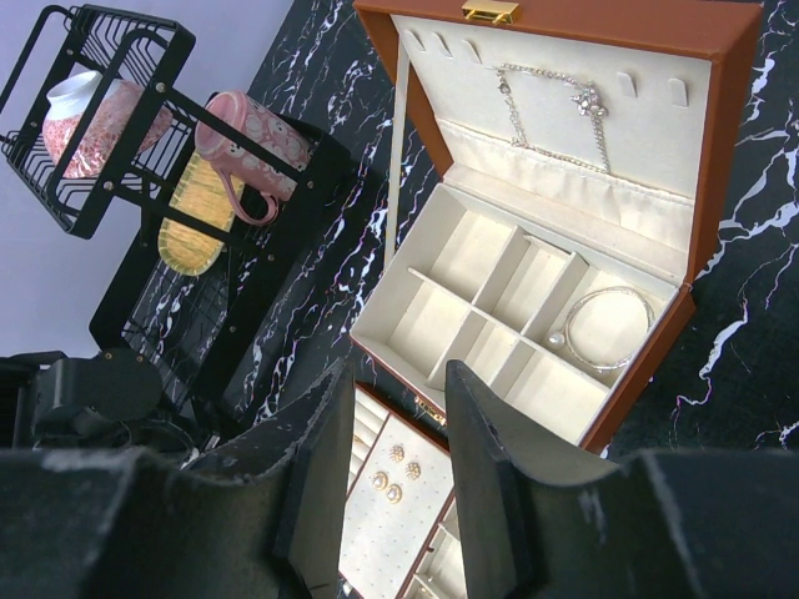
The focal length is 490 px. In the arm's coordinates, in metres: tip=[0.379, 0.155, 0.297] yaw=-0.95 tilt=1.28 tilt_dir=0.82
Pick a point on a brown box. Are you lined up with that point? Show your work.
Brown box: pixel (597, 202)
Going straight down, the gripper lands at: (580, 429)
Gap right in the image ≈ 0.036 m
Gap up in the image ≈ 0.150 m
Image right, in the arm's axes = (cos(yaw), sin(yaw)) = (cos(-0.95), sin(-0.95)) = (0.582, -0.813)
Image up, in the arm's axes = (-sin(yaw), cos(yaw)) = (0.813, 0.582)
Move = gap right * image right + gap up * image up = 0.036 * (0.582, -0.813) + 0.150 * (0.813, 0.582) = (0.143, 0.058) m
Target = tip + move = (0.379, 0.155) + (0.143, 0.058) = (0.522, 0.213) m
Distance to move = sqrt(0.143^2 + 0.058^2) = 0.154 m
Lined up (within 0.02 m)? 0.154 >= 0.02, so no
